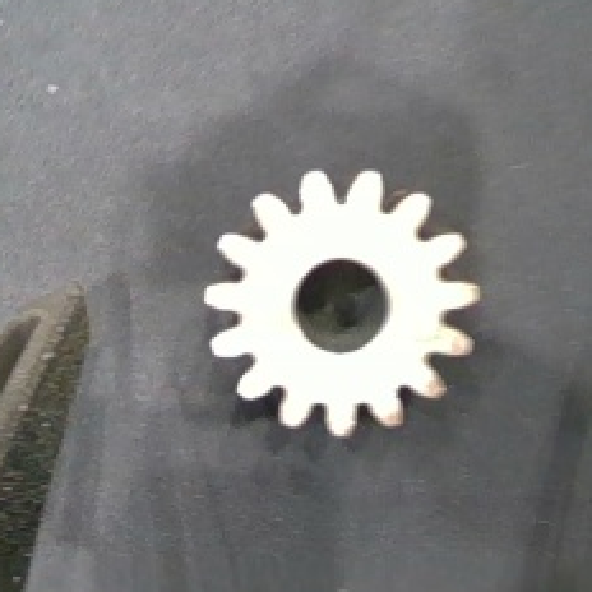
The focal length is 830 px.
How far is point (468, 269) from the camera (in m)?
0.151
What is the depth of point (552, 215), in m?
0.149
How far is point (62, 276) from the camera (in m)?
0.153
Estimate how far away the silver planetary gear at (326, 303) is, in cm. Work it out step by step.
Physical span ≈ 4.2 cm
Opposite edges: (207, 303), (470, 303)
Span in pixels = 470 - 207 = 263 px
Depth = focal length · physical span / span in pixels = 830 · 4.2 / 263 = 13.3 cm
